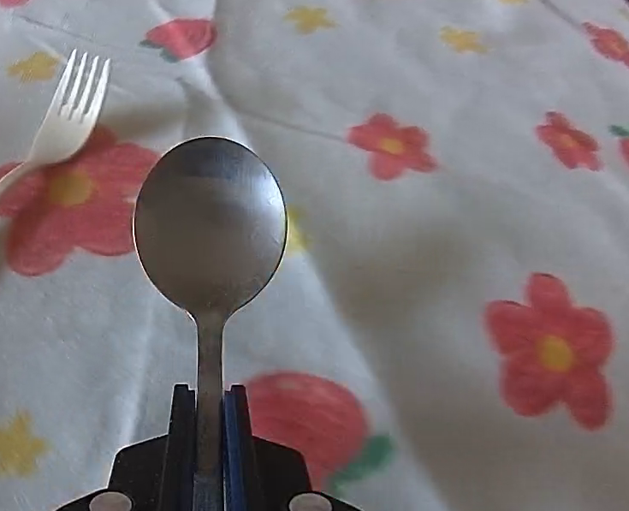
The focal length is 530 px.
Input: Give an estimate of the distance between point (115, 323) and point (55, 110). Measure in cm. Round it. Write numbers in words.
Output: Ten centimetres
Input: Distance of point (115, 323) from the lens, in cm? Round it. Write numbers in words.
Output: Fifteen centimetres
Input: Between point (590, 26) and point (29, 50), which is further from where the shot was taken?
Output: Point (590, 26)
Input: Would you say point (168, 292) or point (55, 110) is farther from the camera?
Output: Point (55, 110)
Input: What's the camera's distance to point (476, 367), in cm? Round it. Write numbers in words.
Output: Sixteen centimetres
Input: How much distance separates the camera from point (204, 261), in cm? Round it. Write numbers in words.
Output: Fourteen centimetres
